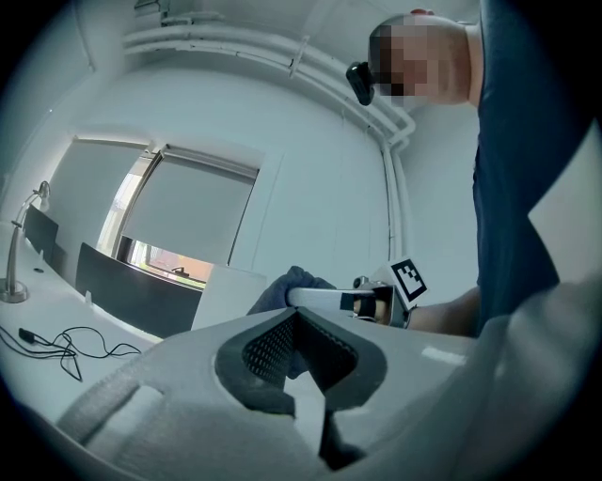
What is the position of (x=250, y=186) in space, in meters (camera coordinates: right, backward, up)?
(-0.339, -0.920, 0.358)

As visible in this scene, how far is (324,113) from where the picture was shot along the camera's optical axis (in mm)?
1143

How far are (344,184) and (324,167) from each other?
0.649 feet

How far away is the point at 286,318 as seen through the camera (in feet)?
0.297

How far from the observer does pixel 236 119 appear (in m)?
0.738

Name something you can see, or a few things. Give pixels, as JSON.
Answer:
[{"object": "lamp", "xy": [13, 290]}, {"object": "cloth", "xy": [281, 289]}]

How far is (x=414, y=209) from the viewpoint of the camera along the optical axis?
3.841ft

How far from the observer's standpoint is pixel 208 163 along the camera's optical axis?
807 mm

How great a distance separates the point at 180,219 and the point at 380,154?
1980 mm

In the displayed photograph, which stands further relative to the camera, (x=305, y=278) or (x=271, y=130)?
(x=271, y=130)

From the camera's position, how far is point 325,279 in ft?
2.549

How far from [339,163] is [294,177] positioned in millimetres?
440

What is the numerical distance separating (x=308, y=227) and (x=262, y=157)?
20.62 inches

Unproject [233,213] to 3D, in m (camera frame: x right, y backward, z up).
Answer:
(-0.419, -0.847, 0.155)

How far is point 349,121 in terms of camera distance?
1.285 meters

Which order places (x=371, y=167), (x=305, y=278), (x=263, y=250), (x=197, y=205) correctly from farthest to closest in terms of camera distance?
(x=371, y=167) → (x=197, y=205) → (x=263, y=250) → (x=305, y=278)

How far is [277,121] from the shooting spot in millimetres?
872

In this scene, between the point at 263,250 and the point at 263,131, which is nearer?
the point at 263,250
